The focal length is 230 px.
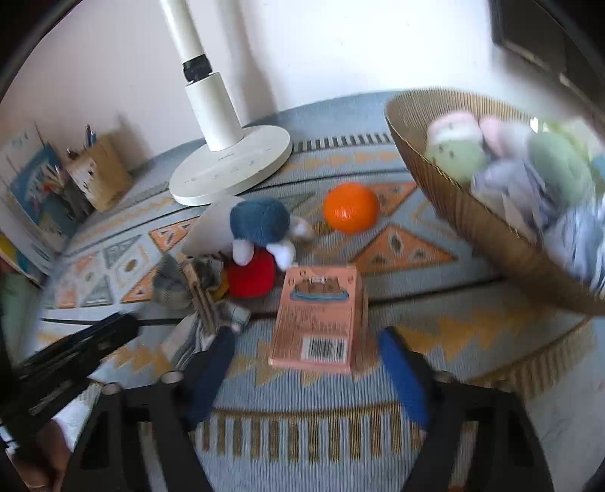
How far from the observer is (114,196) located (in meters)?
0.29

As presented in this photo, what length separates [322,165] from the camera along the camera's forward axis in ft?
0.72

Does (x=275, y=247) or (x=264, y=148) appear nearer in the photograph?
(x=275, y=247)

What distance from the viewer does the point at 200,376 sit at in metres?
0.07

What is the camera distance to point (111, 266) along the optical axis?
203 millimetres

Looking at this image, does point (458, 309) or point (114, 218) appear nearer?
point (458, 309)

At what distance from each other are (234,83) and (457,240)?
0.34 m

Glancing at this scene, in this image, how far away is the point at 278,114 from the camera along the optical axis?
11.54 inches

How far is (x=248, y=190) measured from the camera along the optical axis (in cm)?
21.7

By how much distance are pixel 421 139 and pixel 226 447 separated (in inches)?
10.65

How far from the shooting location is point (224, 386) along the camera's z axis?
118 mm

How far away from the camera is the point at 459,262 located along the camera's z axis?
0.14 m

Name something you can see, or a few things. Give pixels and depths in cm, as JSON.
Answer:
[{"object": "pink card box", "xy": [317, 326], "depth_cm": 11.0}, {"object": "clothespin", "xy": [197, 299], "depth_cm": 13.1}, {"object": "woven basket", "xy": [488, 234], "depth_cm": 7.7}, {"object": "orange ball", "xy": [351, 213], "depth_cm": 14.3}]

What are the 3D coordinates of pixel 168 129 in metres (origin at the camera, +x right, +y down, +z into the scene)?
(-0.225, -0.227, 0.287)

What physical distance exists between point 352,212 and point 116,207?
38.7cm

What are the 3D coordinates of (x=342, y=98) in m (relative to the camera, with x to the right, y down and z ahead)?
(0.054, -0.245, 0.273)

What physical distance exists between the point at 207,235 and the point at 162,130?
12.26 inches
